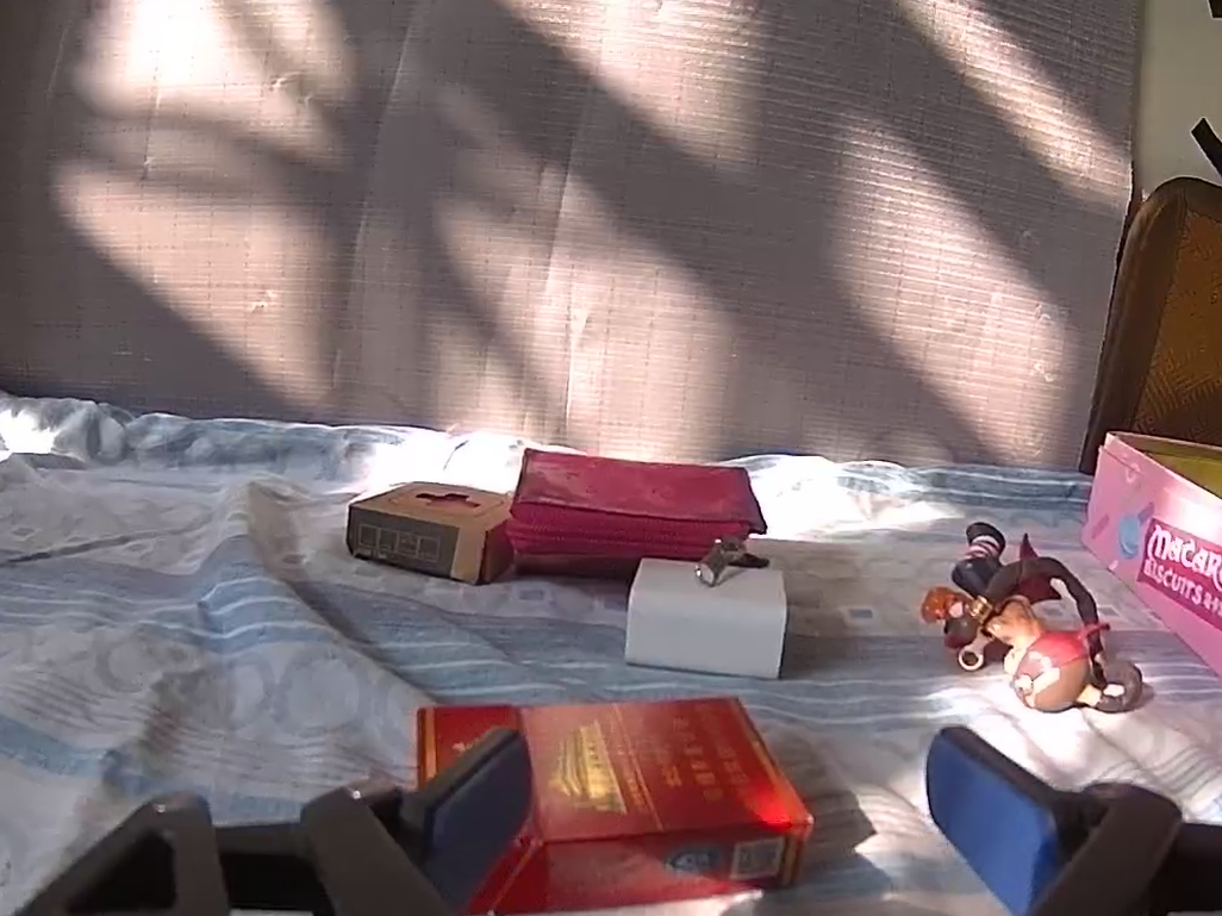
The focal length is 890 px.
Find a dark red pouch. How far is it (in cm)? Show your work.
Location: (577, 506)
Endpoints: (511, 509), (759, 509)
Apparent span = 759 - 511 = 248 px
True span ≈ 9.6 cm
Distance from the camera = focal length × true span / apparent span = 890 × 9.6 / 248 = 34.5 cm
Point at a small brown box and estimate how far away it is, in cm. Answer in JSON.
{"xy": [451, 533], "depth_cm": 34.3}
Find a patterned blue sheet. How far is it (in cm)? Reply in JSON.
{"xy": [94, 609], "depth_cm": 26.0}
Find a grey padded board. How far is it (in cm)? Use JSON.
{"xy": [643, 87], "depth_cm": 45.6}
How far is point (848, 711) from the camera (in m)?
0.290
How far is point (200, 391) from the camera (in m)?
0.464
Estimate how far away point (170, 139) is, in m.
0.404
